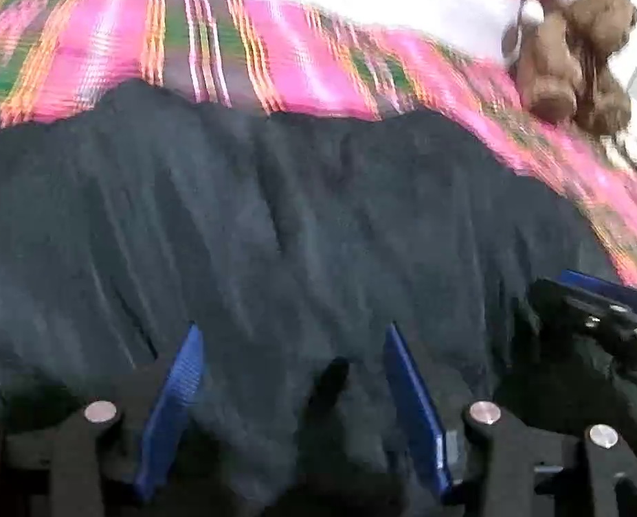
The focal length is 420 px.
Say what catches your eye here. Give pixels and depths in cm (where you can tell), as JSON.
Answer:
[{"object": "brown teddy bear", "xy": [578, 47], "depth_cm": 74.0}, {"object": "large black garment", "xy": [229, 229]}, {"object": "pink plaid bedspread", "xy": [229, 49], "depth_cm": 49.6}]

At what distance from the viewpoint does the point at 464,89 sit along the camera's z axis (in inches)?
27.58

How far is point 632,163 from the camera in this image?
2.617 ft

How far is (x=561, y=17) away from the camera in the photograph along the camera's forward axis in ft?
2.387

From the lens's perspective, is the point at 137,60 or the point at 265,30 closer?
the point at 137,60

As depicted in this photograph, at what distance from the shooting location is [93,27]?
0.423 meters

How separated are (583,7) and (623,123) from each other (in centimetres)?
29.4

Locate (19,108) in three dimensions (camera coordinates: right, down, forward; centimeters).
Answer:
(-27.5, -13.3, 29.9)

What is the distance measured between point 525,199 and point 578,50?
30.06 inches

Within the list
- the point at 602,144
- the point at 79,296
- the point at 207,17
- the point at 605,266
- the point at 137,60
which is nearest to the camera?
the point at 79,296

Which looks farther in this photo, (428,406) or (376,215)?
(376,215)

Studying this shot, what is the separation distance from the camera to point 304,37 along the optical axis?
23.63 inches

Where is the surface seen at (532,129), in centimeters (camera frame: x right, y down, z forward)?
(40.9, -23.3, 69.6)

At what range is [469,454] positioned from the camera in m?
0.067

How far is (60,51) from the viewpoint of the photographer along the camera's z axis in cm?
37.4

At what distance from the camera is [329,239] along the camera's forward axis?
0.630 feet

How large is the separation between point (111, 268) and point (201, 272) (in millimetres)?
36

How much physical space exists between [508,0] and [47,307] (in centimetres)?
106.6
